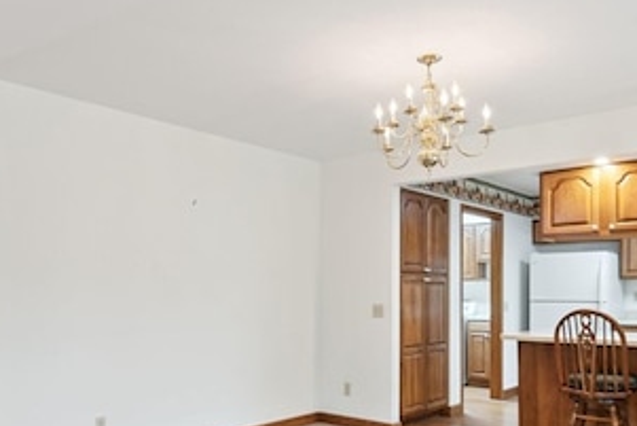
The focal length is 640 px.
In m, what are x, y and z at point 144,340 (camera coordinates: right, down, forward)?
(-1.18, 0.87, 4.29)

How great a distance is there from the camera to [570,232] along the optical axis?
4.67m

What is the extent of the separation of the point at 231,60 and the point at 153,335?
201 cm

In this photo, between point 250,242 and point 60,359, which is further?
point 250,242

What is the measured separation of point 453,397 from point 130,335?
3.31 meters

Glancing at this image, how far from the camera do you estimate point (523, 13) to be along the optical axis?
285 cm

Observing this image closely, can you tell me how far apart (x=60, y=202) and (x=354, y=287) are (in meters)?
2.59

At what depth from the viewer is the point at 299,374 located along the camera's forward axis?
550cm

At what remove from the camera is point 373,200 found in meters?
5.53

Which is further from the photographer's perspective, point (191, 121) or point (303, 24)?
point (191, 121)

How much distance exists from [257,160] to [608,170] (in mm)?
2646

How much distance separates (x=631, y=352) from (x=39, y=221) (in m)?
3.89

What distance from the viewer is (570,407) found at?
4.43 meters

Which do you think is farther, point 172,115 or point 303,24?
point 172,115

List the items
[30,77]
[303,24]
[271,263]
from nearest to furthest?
[303,24]
[30,77]
[271,263]

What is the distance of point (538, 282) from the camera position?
22.8ft

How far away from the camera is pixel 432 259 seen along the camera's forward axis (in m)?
5.97

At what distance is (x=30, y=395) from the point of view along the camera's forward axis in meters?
3.64

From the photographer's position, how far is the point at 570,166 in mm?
4643

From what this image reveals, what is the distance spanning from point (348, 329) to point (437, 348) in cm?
98

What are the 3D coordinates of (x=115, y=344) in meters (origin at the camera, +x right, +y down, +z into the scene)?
(-1.33, 0.86, 4.11)

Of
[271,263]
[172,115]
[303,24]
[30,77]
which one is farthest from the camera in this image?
[271,263]

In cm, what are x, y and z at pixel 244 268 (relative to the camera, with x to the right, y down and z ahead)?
(-59, 45, 509)
